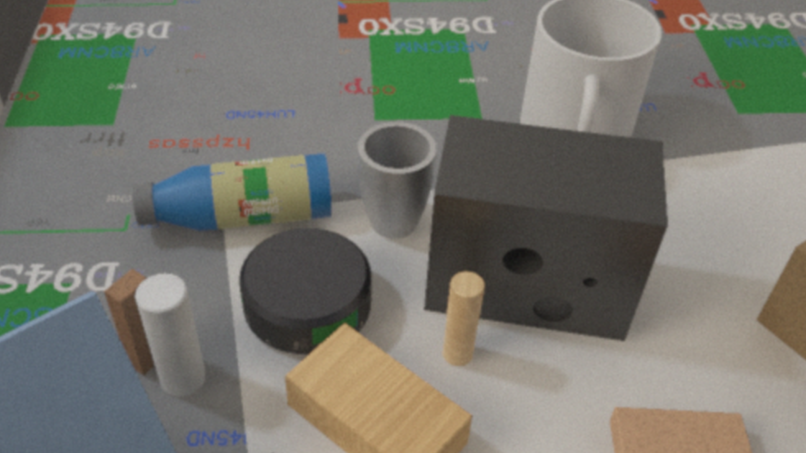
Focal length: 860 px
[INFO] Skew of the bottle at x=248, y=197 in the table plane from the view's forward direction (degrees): 77 degrees
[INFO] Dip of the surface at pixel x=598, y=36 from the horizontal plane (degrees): 90 degrees
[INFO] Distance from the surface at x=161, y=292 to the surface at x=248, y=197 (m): 0.135 m
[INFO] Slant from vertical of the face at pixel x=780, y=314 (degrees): 0 degrees
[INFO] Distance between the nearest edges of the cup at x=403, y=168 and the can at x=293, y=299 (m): 0.031 m
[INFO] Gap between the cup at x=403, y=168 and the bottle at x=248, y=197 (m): 0.020 m
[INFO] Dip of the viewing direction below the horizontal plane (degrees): 46 degrees
